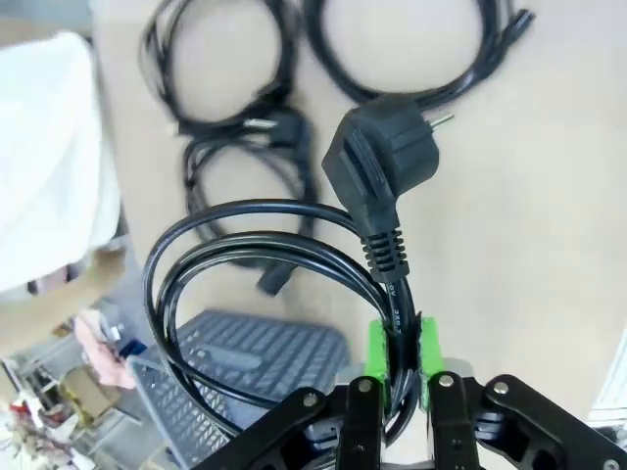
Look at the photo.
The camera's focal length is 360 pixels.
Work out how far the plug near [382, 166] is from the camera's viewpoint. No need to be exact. 11cm
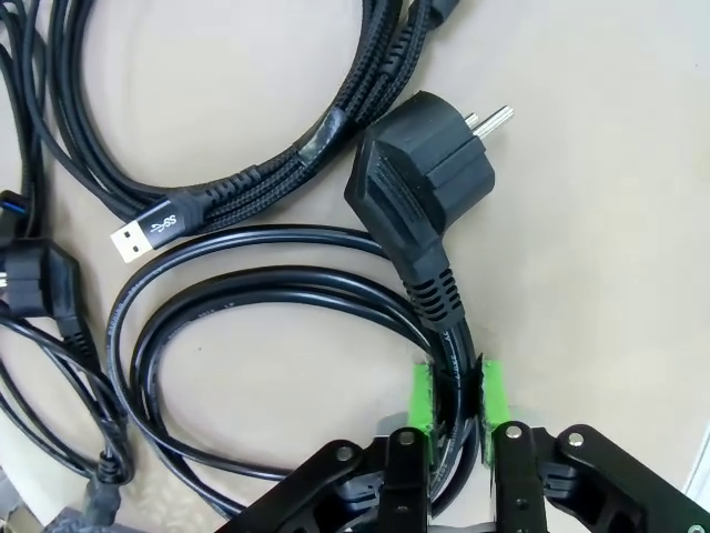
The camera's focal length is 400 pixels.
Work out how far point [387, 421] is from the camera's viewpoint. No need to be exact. 17cm
